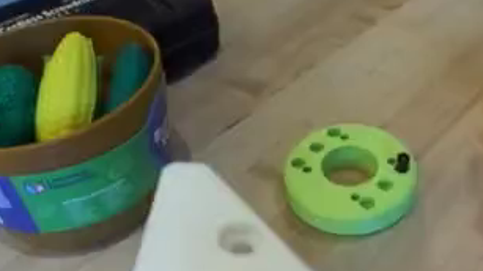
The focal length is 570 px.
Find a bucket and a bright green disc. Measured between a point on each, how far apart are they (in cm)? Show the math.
Bucket: at (60, 189), depth ~ 31.8 cm
Bright green disc: at (357, 204), depth ~ 35.6 cm
Offset in the image plane ~ 16.9 cm
Depth offset = 35.6 - 31.8 = 3.8 cm
Distance = sqrt(offset in the image plane**2 + depth offset**2) = sqrt(16.9**2 + 3.8**2) = 17.3 cm
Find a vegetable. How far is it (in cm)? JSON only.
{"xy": [68, 89], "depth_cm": 34.1}
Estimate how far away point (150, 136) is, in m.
0.34
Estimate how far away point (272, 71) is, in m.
0.51
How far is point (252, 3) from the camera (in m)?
0.60
